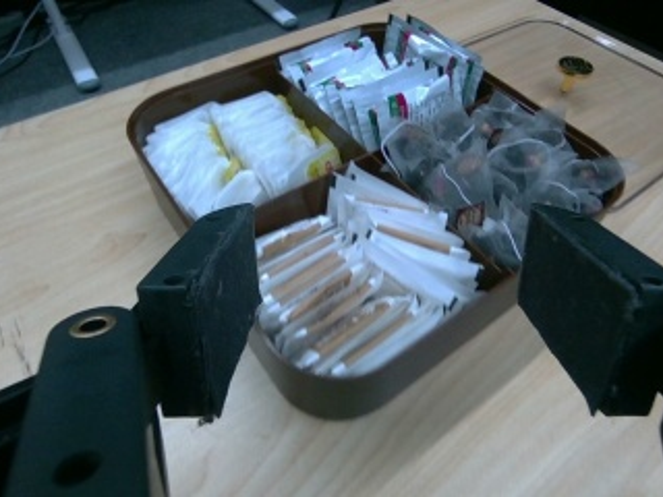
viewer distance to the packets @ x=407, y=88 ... 13 inches.
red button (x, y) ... Red button not found.
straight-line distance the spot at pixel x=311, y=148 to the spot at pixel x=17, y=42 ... 77 inches.
